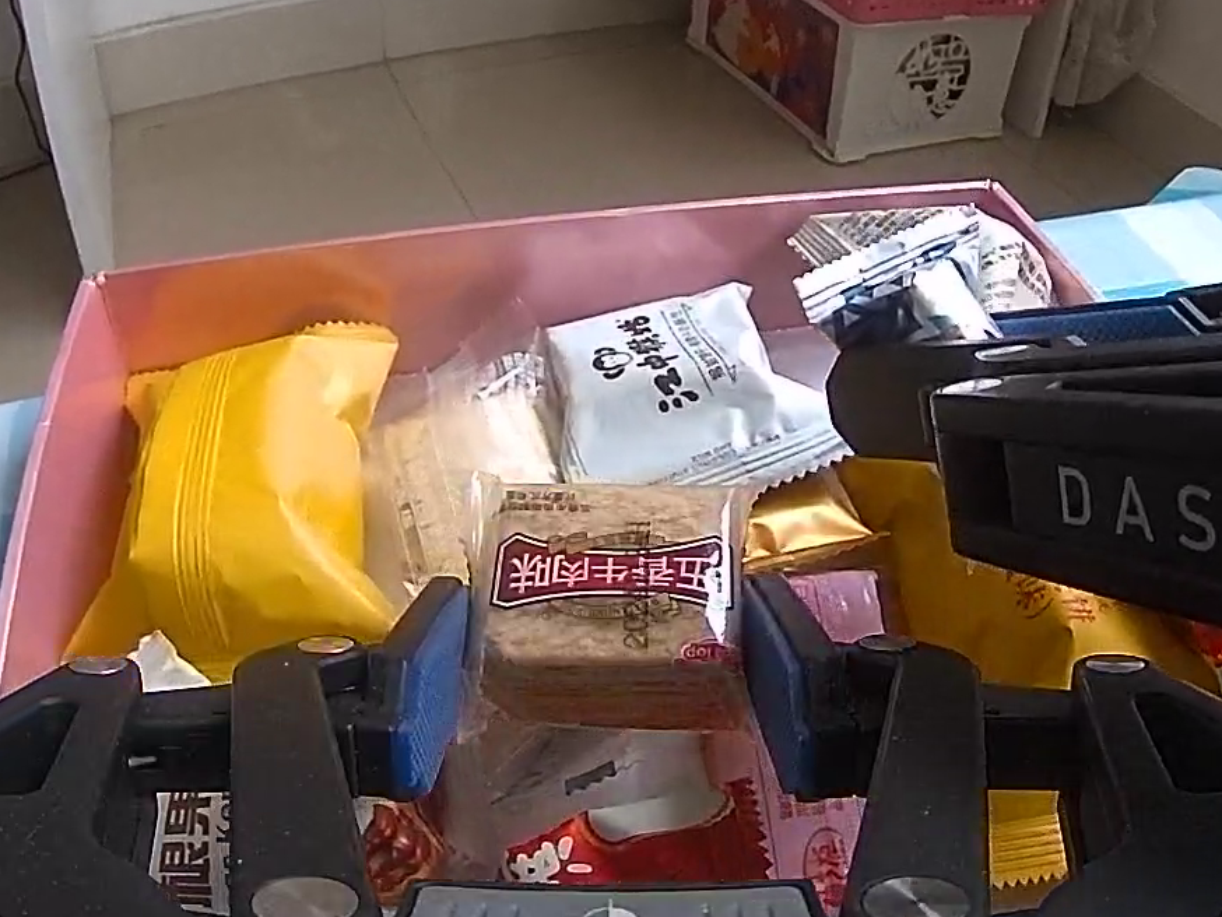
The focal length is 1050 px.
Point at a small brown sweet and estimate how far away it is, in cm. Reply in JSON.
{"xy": [608, 619], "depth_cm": 13.6}
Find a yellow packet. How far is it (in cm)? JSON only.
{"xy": [243, 519], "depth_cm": 17.7}
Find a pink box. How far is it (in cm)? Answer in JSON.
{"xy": [150, 318], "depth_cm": 24.3}
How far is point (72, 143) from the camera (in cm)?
68.6
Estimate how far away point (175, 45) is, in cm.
102.9
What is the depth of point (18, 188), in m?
0.921
